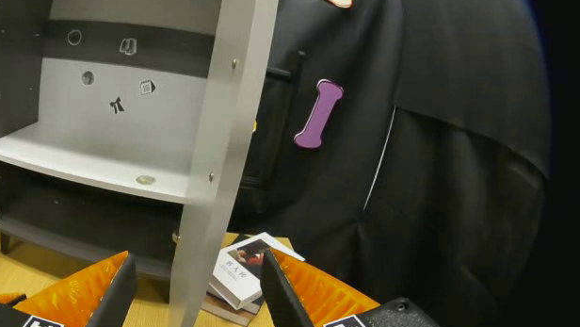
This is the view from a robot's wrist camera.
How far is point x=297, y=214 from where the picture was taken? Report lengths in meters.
1.209
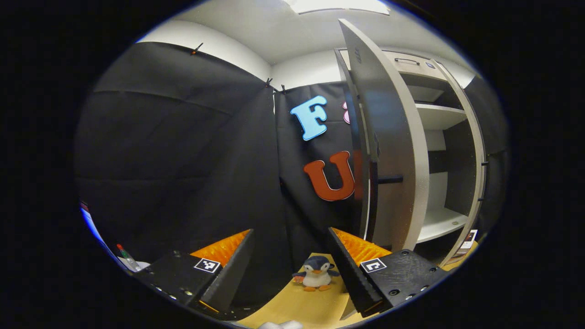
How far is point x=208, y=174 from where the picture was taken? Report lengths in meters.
0.531
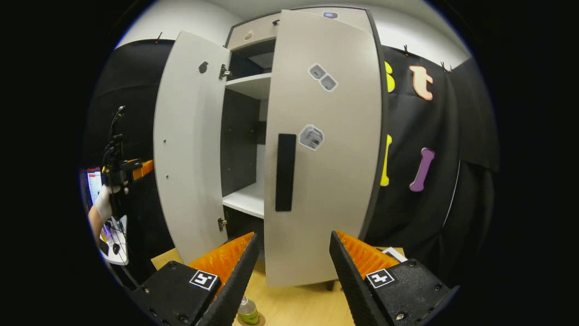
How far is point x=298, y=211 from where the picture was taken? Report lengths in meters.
0.312
